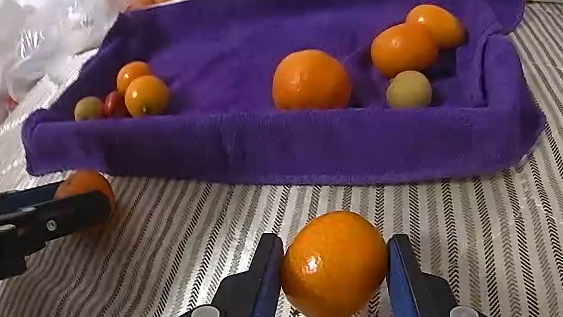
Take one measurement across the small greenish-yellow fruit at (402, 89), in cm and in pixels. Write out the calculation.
Actual size ~ 2.4 cm
Edges: (387, 89), (431, 89)
Size in pixels = 431 - 387 = 44 px
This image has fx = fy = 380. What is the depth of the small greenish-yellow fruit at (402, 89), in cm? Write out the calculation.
Depth = focal length * actual size / size in pixels = 380 * 2.4 / 44 = 20.7 cm
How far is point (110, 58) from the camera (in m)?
0.303
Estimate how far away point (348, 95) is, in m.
0.202
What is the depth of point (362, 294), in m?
0.106
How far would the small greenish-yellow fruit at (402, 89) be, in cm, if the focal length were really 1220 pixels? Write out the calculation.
Depth = focal length * actual size / size in pixels = 1220 * 2.4 / 44 = 66.5 cm
